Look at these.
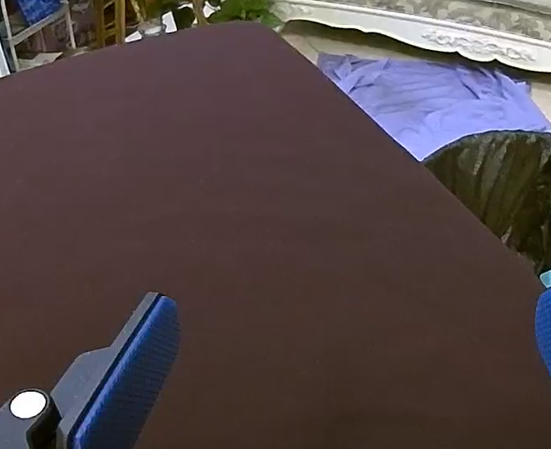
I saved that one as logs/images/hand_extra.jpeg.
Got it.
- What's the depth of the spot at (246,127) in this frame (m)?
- 0.338 m
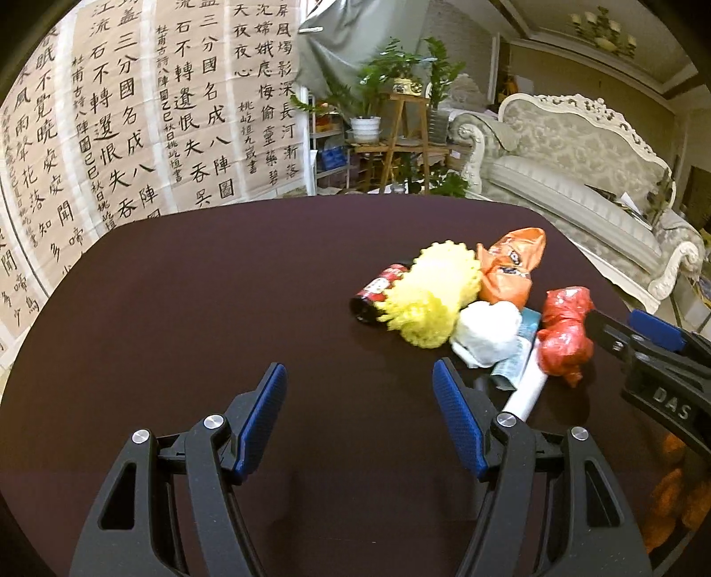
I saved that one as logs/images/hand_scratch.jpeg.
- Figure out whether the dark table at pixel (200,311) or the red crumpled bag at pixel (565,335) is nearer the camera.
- The red crumpled bag
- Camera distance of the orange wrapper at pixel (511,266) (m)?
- 0.186 m
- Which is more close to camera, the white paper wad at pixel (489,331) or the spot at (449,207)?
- The white paper wad at pixel (489,331)
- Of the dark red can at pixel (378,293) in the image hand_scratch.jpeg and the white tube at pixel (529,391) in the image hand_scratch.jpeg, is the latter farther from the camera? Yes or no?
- No
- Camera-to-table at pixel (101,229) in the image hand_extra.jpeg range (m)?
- 0.273 m
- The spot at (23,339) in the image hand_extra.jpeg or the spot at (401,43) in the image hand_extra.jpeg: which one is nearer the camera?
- The spot at (23,339) in the image hand_extra.jpeg
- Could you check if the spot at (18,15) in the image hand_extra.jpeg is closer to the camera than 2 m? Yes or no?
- Yes
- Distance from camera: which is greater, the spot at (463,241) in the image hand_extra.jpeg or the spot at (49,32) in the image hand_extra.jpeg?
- The spot at (49,32) in the image hand_extra.jpeg
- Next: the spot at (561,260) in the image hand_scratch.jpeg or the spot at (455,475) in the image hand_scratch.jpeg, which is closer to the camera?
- The spot at (455,475) in the image hand_scratch.jpeg
